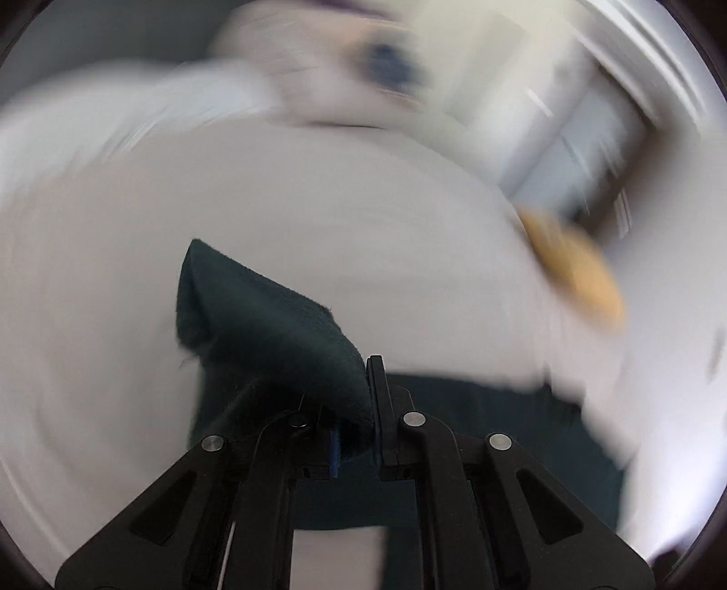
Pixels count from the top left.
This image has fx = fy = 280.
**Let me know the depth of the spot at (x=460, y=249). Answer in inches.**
20.4 inches.

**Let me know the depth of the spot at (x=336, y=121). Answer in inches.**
32.0 inches.

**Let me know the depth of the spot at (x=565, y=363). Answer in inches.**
16.1 inches.

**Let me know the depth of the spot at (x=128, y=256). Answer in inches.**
8.9 inches.

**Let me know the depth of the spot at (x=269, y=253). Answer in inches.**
12.3 inches.

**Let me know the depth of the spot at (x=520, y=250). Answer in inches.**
27.8 inches.

